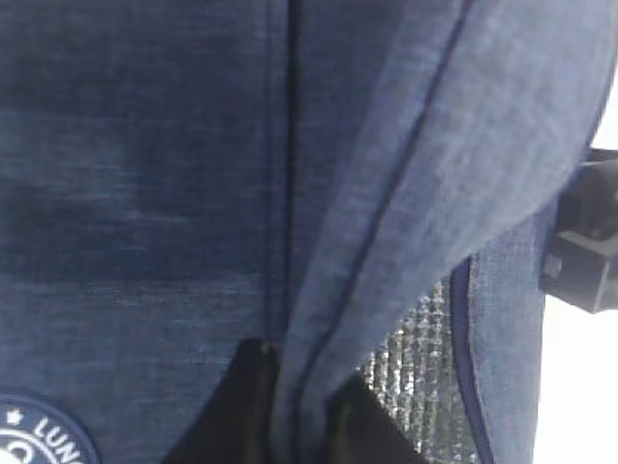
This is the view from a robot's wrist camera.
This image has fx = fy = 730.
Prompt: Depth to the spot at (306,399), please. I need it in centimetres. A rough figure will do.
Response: 9

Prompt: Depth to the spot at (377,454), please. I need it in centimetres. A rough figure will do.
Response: 8

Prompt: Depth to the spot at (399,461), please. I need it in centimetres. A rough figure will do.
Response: 8

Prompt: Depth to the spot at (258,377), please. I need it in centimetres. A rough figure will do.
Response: 10

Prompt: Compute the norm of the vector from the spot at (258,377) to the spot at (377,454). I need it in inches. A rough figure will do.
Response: 1

